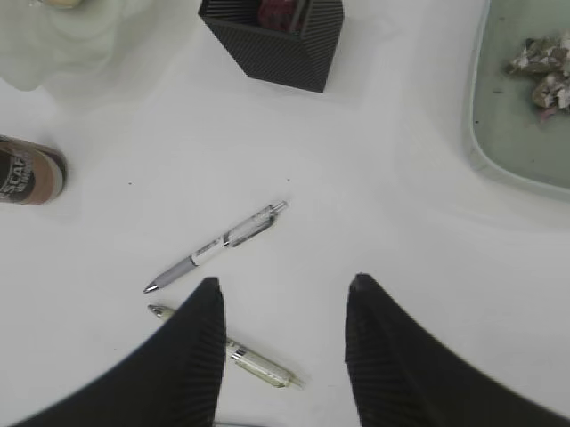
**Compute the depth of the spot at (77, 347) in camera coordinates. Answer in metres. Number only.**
0.410

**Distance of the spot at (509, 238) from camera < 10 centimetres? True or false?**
False

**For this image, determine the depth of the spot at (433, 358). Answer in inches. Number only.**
3.1

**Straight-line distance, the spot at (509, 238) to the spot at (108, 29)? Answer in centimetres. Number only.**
41.0

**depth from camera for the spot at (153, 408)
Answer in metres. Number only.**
0.063

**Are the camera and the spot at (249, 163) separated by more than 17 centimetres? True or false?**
True

